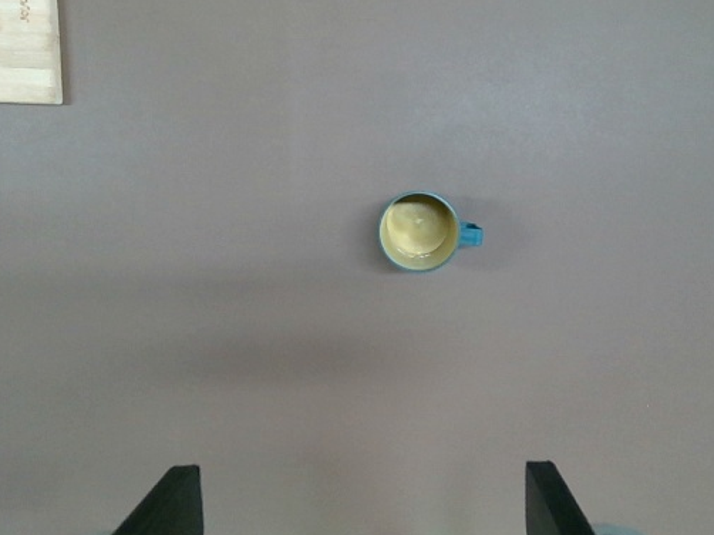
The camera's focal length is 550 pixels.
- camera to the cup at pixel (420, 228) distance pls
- The depth of the cup at pixel (420, 228) is 24.8 inches.
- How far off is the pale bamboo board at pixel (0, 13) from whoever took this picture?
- The depth of the pale bamboo board at pixel (0, 13) is 23.6 inches.
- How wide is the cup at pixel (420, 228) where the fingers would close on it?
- The true width of the cup at pixel (420, 228) is 3.5 inches.
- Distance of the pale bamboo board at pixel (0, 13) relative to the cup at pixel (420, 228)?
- The straight-line distance between the cup at pixel (420, 228) and the pale bamboo board at pixel (0, 13) is 20.4 inches.
